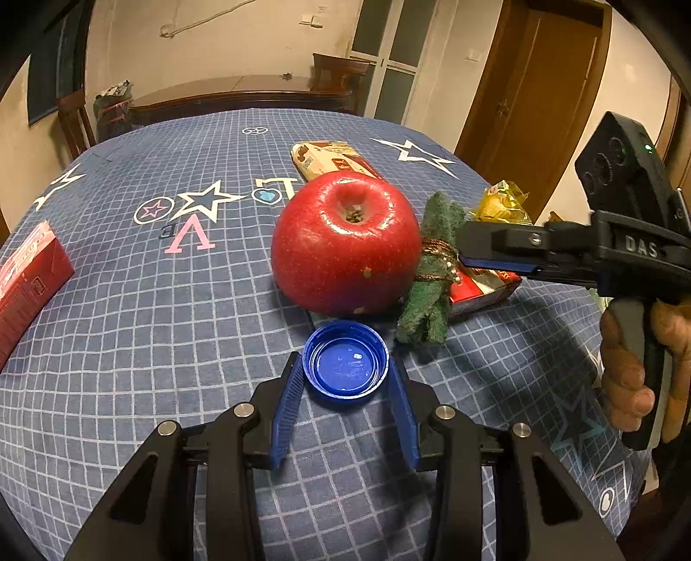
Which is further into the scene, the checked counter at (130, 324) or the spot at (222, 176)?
Comparing how far the checked counter at (130, 324) and the spot at (222, 176) are from the camera, the farther is the spot at (222, 176).
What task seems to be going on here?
Picking up or placing a small cap
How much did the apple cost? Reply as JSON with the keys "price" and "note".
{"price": null, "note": "The photo does not show what the apple cost."}
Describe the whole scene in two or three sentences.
Gripper jaws reach over a surface covered in a blue-grey checked cloth with stars and letters, where a red apple, a blue cap, a green bundle and some packets are lying. A hand on the right holds another black gripper marked DAS. Behind are pale walls, a brown door and dark wooden furniture.
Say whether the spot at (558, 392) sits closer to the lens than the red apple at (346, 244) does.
No.
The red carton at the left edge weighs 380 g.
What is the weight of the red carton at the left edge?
380 g
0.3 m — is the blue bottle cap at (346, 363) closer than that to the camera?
Yes.
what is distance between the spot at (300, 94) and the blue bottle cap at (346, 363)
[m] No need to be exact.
Between the spot at (300, 94) and the blue bottle cap at (346, 363), the distance is 0.94 m.
